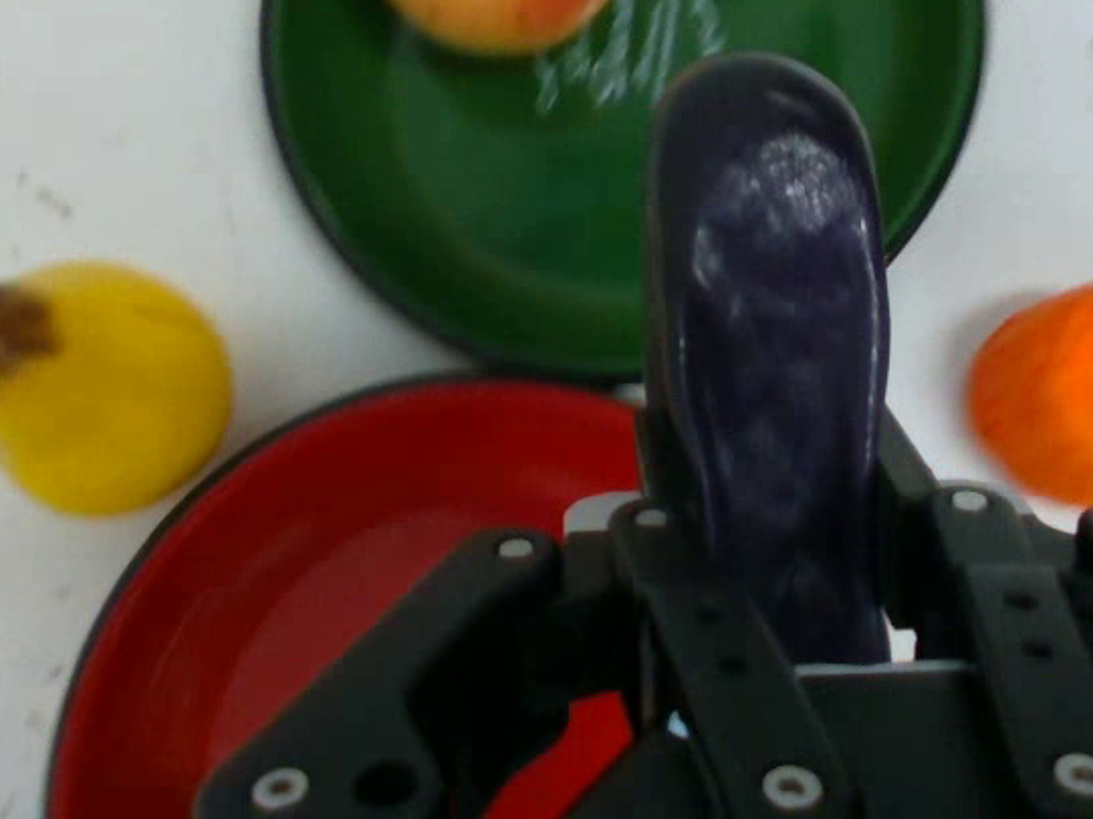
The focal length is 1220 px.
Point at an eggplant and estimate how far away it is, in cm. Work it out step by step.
Location: (773, 337)
Edges: (767, 55), (767, 608)
Apparent span = 608 - 55 = 553 px
Actual span: about 8.0 cm
Distance from the camera = focal length * actual span / apparent span = 1220 * 8.0 / 553 = 17.6 cm
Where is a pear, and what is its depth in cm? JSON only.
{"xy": [83, 388], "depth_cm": 32.8}
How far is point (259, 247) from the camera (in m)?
0.40
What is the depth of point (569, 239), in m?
0.39
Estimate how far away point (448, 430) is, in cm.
36.5
